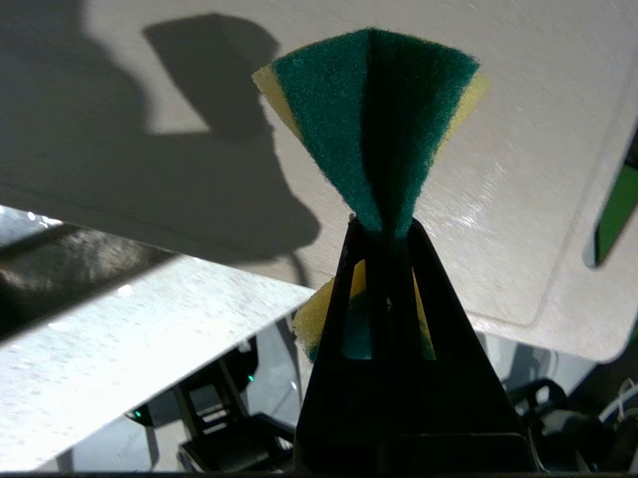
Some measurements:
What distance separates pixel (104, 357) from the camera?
Pixel (104, 357) sits about 33.8 centimeters away.

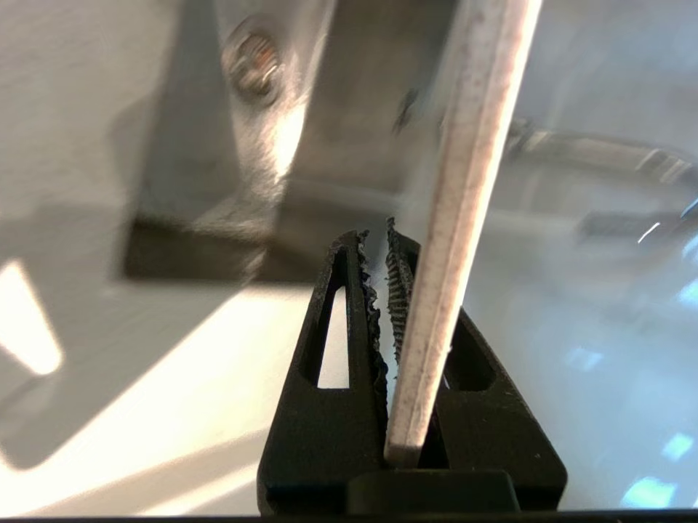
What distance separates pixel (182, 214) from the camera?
Pixel (182, 214) sits about 59.0 centimeters away.

